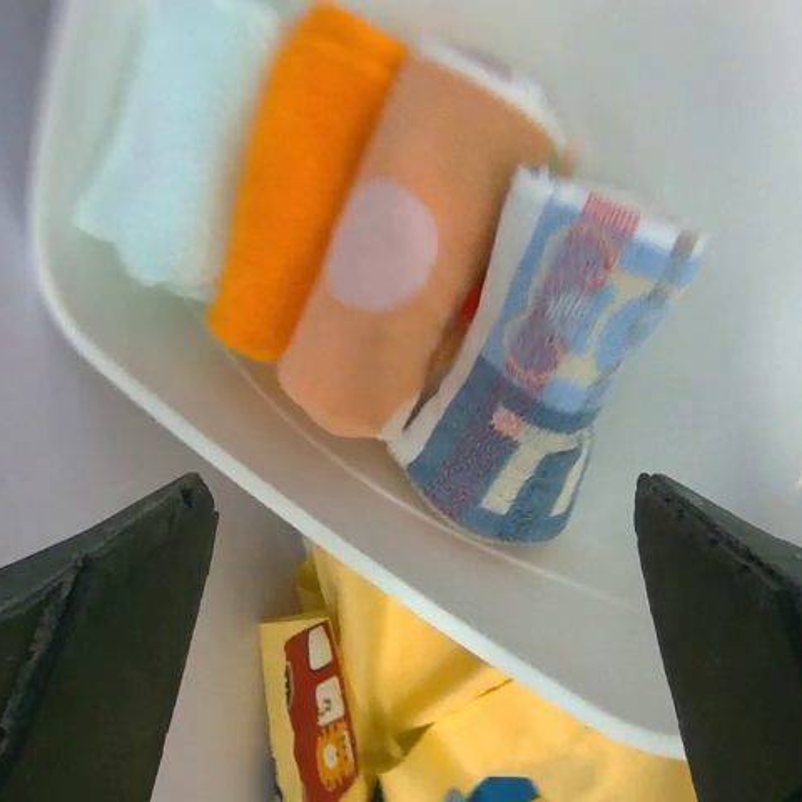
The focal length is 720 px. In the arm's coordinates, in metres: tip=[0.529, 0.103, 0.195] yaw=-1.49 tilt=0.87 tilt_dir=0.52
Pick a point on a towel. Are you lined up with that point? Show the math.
Towel: pixel (466, 126)
Where the gripper would land if lowered vertically: (569, 427)
Offset right in the picture ≈ -0.030 m
Offset up in the picture ≈ 0.099 m
Picture right, in the arm's axes = (cos(yaw), sin(yaw)) = (cos(-1.49), sin(-1.49)) = (0.081, -0.997)
Picture up, in the arm's axes = (-sin(yaw), cos(yaw)) = (0.997, 0.081)
Move = offset right × picture right + offset up × picture up = -0.030 × (0.081, -0.997) + 0.099 × (0.997, 0.081) = (0.096, 0.038) m
New position = tip + move = (0.529, 0.103) + (0.096, 0.038) = (0.625, 0.141) m
Length of the move = √(0.096² + 0.038²) = 0.103 m
Lined up (within 0.02 m)? 0.103 ≥ 0.02, so no
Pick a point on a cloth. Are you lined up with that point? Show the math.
Cloth: pixel (340, 59)
Where the gripper would land if lowered vertically: (569, 427)
Offset right in the picture ≈ -0.079 m
Offset up in the picture ≈ 0.128 m
Picture right, in the arm's axes = (cos(yaw), sin(yaw)) = (cos(-1.49), sin(-1.49)) = (0.081, -0.997)
Picture up, in the arm's axes = (-sin(yaw), cos(yaw)) = (0.997, 0.081)
Move = offset right × picture right + offset up × picture up = -0.079 × (0.081, -0.997) + 0.128 × (0.997, 0.081) = (0.121, 0.089) m
New position = tip + move = (0.529, 0.103) + (0.121, 0.089) = (0.650, 0.192) m
Length of the move = √(0.121² + 0.089²) = 0.150 m
Lined up (within 0.02 m)? 0.150 ≥ 0.02, so no
